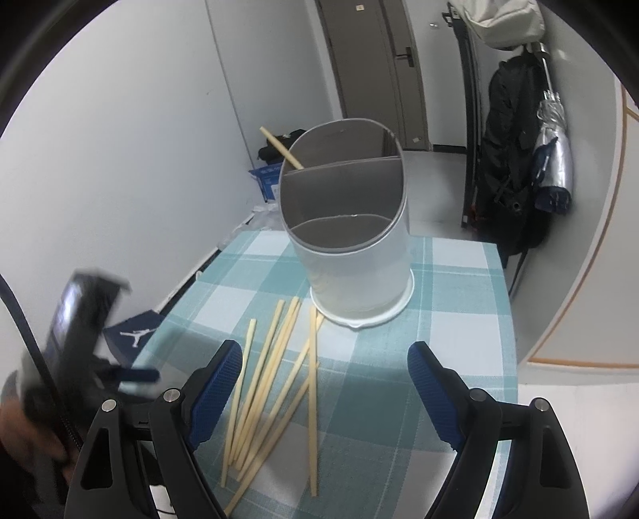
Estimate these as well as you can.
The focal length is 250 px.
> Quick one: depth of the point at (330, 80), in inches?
From the lens, the point at (330, 80) is about 73.4 inches away.
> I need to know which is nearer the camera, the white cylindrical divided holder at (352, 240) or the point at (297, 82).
The white cylindrical divided holder at (352, 240) and the point at (297, 82) differ in depth, and the closer of them is the white cylindrical divided holder at (352, 240).
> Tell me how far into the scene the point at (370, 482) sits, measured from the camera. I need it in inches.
The range from the camera to the point at (370, 482) is 5.3 inches.
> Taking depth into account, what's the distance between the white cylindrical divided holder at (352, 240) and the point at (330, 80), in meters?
The distance of the white cylindrical divided holder at (352, 240) from the point at (330, 80) is about 2.544 meters.
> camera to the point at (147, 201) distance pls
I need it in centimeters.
Along the camera's viewing axis, the point at (147, 201) is 76.7 centimeters out.
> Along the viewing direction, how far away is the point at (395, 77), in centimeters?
The depth of the point at (395, 77) is 166.1 centimeters.
